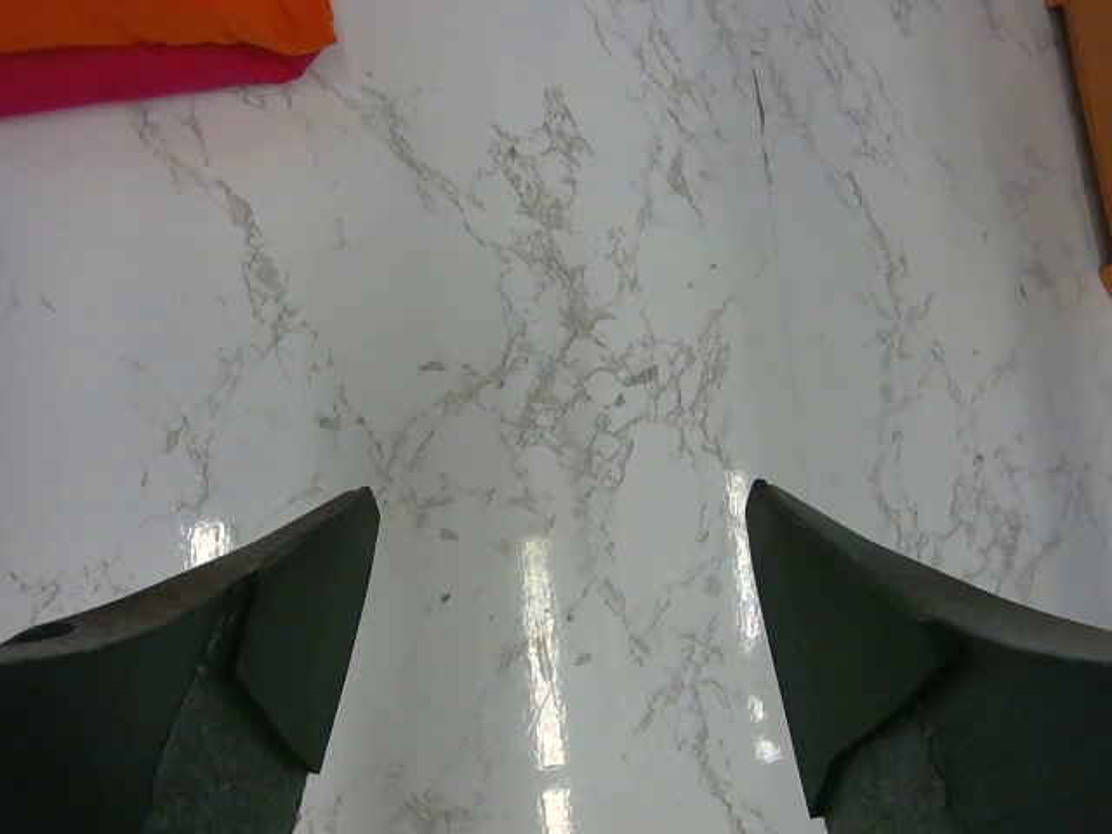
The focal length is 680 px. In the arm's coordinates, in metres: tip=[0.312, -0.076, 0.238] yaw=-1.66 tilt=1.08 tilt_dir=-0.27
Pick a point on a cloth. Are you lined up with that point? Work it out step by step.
Cloth: at (47, 79)
Going straight down, the gripper lands at: (422, 525)
Gap right in the image ≈ -0.178 m
Gap up in the image ≈ 0.197 m
Image right, in the arm's axes = (cos(yaw), sin(yaw)) = (cos(-1.66), sin(-1.66)) = (-0.089, -0.996)
Image up, in the arm's axes = (-sin(yaw), cos(yaw)) = (0.996, -0.089)
Move = gap right · image right + gap up · image up = -0.178 · (-0.089, -0.996) + 0.197 · (0.996, -0.089) = (0.212, 0.160) m
Target = tip + move = (0.312, -0.076) + (0.212, 0.160) = (0.524, 0.084) m
Length of the move = √(0.212² + 0.160²) = 0.266 m
Lined up (within 0.02 m)? 0.266 ≥ 0.02, so no
